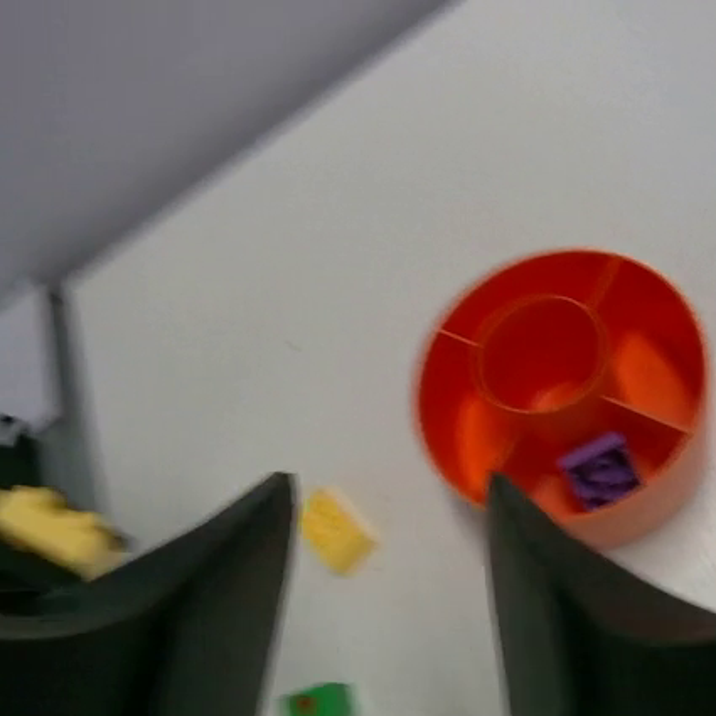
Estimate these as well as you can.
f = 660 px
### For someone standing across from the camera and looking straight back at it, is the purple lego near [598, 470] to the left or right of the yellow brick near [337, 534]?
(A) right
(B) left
(B)

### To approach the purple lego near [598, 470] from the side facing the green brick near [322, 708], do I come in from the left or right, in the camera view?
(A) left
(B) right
(A)

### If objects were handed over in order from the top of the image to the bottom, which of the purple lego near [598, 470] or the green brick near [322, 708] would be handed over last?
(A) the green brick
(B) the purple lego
(A)

